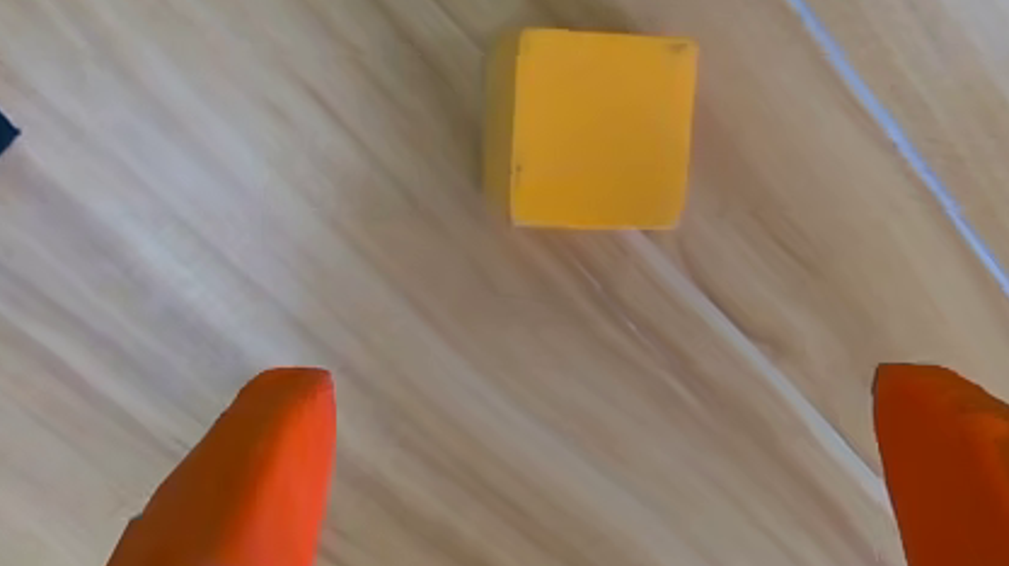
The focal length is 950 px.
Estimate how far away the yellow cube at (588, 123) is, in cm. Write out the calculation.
Physical size ≈ 4.0 cm
Edges: (582, 229), (594, 33)
Size in pixels = √((594 - 582)² + (229 - 33)²) = 196 px
Depth = focal length · physical size / size in pixels = 950 · 4.0 / 196 = 19.4 cm
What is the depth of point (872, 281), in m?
0.26
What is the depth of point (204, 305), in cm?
23.0
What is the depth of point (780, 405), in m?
0.27
